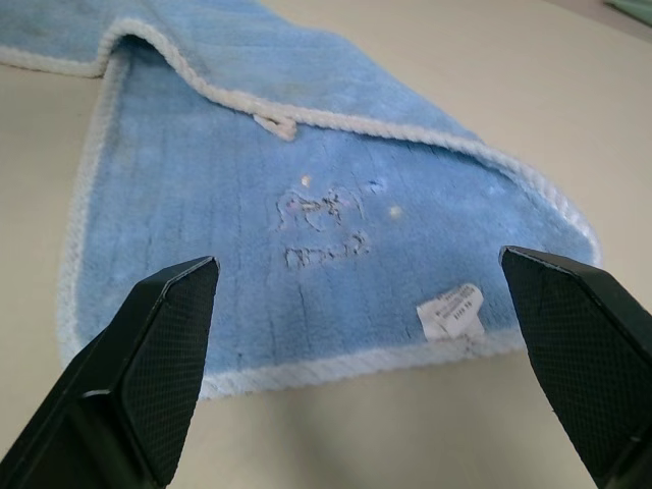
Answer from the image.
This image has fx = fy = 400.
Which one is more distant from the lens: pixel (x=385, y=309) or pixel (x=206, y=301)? Pixel (x=385, y=309).
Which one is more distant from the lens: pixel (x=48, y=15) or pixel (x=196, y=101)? Pixel (x=48, y=15).
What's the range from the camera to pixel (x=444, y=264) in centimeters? About 17.5 centimetres.
